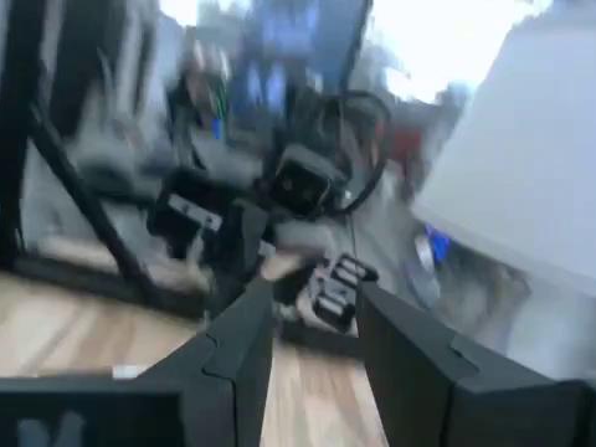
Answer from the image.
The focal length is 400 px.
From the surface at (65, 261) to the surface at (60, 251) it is 3.8 cm.
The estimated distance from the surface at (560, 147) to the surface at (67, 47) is 354.7 cm.
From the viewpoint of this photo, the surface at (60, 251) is 62.4 cm away.
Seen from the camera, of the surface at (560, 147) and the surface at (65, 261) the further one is the surface at (65, 261).
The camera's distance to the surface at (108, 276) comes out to 60.4 cm.
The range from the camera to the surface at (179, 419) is 3.5 cm.
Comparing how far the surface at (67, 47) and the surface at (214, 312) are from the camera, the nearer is the surface at (214, 312).
